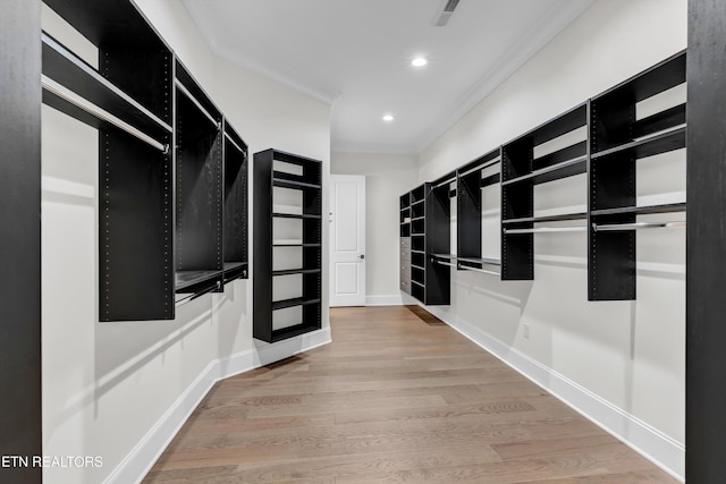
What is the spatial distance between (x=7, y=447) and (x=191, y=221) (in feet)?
5.85

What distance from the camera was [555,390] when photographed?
2.75m

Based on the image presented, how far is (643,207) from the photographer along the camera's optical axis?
5.81ft

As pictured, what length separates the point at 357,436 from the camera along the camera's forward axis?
7.15 feet

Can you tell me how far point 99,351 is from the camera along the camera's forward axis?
1479 millimetres

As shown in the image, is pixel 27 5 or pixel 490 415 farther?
pixel 490 415

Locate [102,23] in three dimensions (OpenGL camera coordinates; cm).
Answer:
(-92, 78, -128)

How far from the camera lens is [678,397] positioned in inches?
72.3

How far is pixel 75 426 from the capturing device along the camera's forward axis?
1344 mm

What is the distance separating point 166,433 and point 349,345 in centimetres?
222

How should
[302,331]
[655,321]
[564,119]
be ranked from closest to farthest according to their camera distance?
1. [655,321]
2. [564,119]
3. [302,331]

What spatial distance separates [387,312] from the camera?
5.88 metres

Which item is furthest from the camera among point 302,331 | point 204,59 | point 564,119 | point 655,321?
point 302,331

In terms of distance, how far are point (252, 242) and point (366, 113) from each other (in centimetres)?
259

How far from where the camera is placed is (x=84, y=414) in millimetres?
1396

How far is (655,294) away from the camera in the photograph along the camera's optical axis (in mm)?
1980

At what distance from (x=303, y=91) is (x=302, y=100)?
9 cm

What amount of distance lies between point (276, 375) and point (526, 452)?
2.02 metres

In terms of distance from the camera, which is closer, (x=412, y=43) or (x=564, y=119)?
(x=564, y=119)

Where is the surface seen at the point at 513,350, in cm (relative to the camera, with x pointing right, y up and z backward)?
(141, -102, -338)

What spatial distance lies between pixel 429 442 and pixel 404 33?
3.05 meters

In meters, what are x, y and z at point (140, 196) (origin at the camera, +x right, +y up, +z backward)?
(-0.90, 0.18, -1.46)

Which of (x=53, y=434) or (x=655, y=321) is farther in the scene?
(x=655, y=321)
